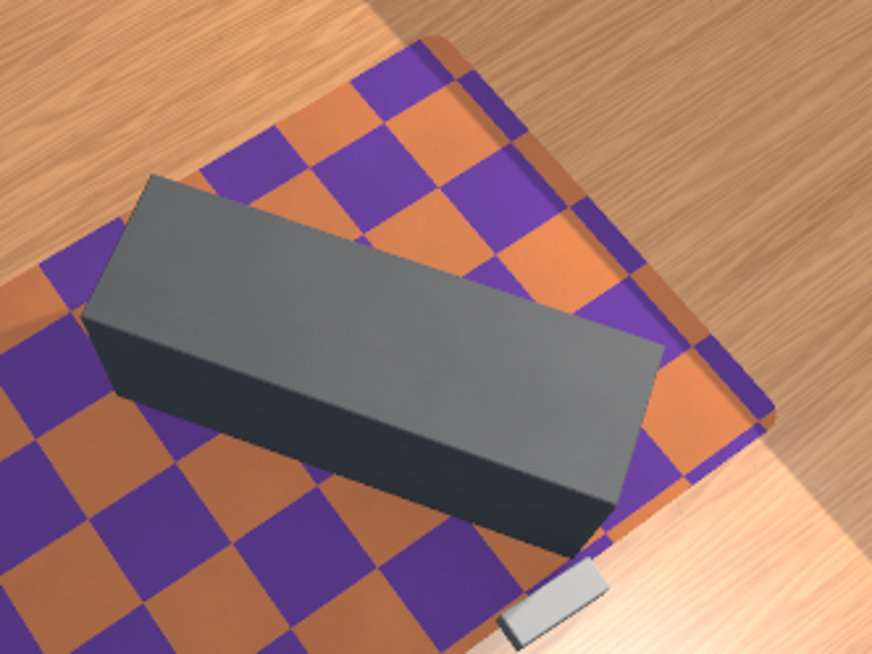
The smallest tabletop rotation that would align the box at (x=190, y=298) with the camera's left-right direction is 19 degrees.
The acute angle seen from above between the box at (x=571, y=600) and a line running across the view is 34 degrees.
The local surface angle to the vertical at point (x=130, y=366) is 0 degrees.
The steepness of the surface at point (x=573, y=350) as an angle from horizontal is 0 degrees.
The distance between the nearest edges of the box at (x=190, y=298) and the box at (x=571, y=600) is 0.004 m.
